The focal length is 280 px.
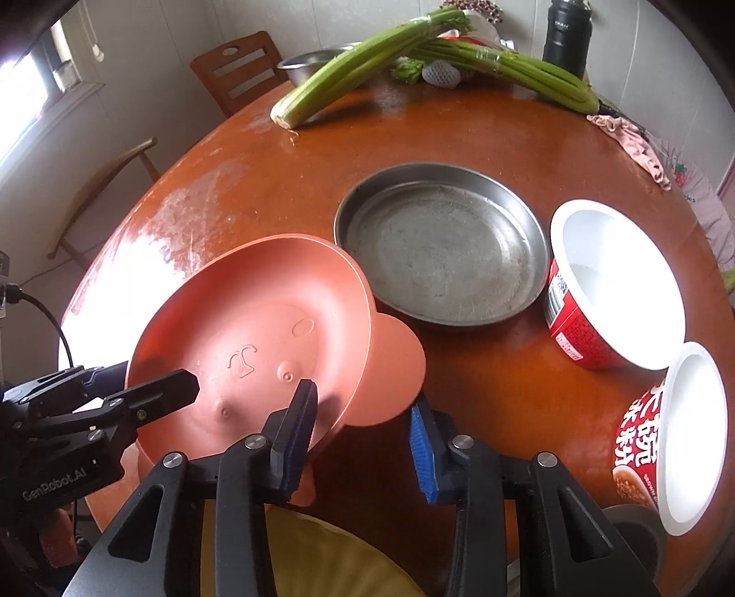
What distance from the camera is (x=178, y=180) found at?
281 millimetres

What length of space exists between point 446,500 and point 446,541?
0.236ft

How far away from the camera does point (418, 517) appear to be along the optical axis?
0.109 meters

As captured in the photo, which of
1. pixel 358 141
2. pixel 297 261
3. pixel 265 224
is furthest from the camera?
pixel 358 141

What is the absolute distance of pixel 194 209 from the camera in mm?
239

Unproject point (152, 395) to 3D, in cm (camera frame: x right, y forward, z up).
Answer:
(-9.9, 10.3, -3.8)

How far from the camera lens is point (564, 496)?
49mm

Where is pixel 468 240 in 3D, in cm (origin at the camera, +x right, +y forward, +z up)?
(7.2, 17.9, 5.0)

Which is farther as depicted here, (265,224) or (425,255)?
(265,224)

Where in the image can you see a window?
(32, 97)

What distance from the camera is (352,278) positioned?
0.442ft

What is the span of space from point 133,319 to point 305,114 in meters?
0.293

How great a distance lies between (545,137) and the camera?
0.255 metres

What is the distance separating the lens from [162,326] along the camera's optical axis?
5.84 inches

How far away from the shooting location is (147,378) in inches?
5.28

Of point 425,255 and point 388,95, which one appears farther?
point 388,95

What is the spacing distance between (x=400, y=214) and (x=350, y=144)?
0.127m

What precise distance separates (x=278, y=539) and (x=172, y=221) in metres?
0.293
